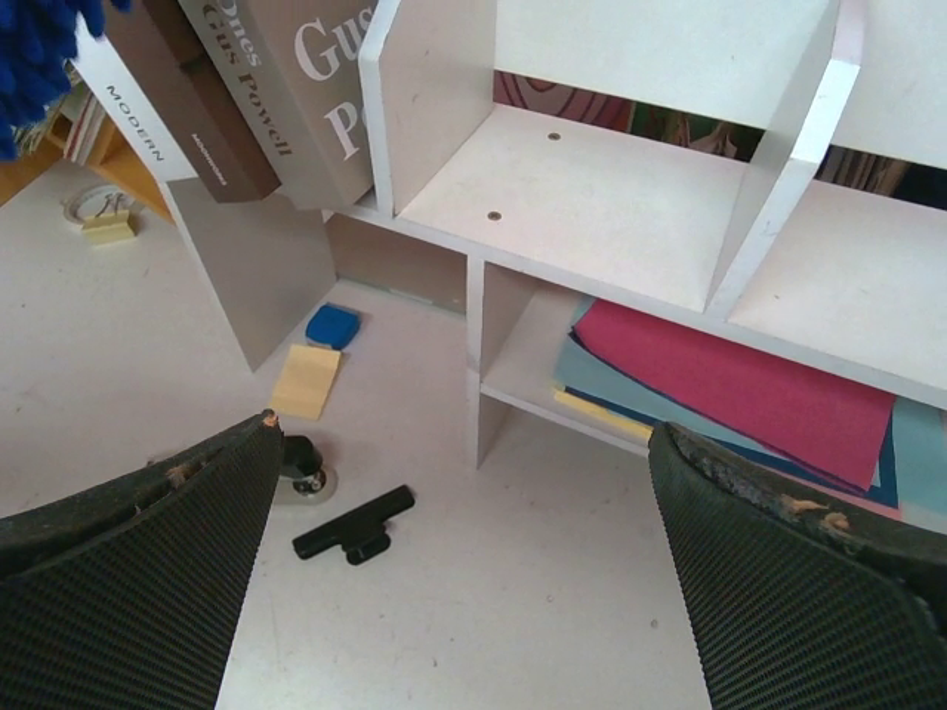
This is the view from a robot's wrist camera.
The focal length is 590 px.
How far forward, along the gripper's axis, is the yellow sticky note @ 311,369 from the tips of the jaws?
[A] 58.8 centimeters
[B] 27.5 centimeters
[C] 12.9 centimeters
B

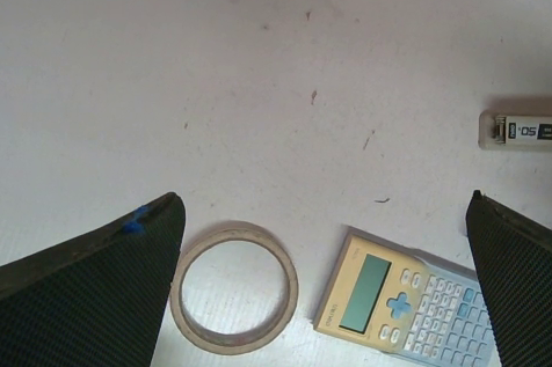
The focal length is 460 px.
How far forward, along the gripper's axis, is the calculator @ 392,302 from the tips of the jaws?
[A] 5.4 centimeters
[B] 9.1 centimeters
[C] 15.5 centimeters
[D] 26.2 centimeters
A

